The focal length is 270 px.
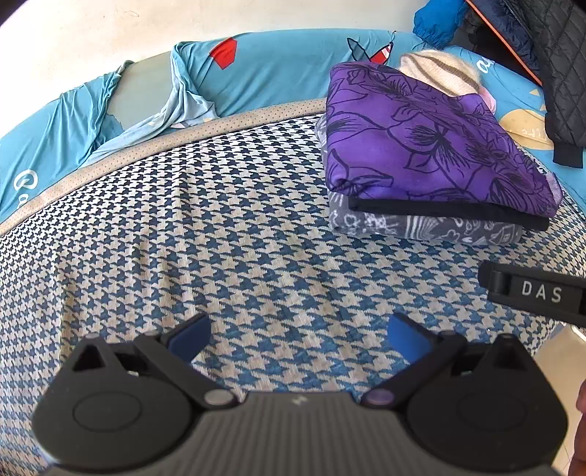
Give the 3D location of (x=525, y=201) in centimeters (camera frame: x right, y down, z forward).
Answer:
(21.4, -4.8, 19.1)

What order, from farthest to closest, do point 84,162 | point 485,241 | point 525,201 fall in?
1. point 84,162
2. point 485,241
3. point 525,201

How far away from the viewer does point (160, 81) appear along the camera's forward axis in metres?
0.369

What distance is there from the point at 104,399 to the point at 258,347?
0.589 ft

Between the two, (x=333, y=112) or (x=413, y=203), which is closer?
(x=413, y=203)

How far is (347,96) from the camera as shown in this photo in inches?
10.04

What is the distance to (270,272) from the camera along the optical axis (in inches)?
10.61

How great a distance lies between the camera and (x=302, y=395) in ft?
0.196

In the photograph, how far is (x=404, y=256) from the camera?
27.3 centimetres

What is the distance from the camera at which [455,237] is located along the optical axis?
0.249 metres

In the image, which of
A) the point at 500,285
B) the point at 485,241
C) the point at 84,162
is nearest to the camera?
the point at 500,285

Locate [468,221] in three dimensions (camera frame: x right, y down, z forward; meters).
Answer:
(0.170, -0.031, 0.236)

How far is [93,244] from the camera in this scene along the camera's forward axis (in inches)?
11.61

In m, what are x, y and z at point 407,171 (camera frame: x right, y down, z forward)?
(0.088, -0.067, 0.205)

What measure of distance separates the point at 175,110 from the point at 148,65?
11.3 centimetres

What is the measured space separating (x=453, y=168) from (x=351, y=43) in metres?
0.441

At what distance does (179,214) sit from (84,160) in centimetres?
28.3

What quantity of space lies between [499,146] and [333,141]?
216mm

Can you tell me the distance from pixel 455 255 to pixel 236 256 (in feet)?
0.789

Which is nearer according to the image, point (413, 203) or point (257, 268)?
point (413, 203)

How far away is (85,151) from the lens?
364mm

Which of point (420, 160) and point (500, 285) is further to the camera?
point (420, 160)

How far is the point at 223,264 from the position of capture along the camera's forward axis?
0.279 m
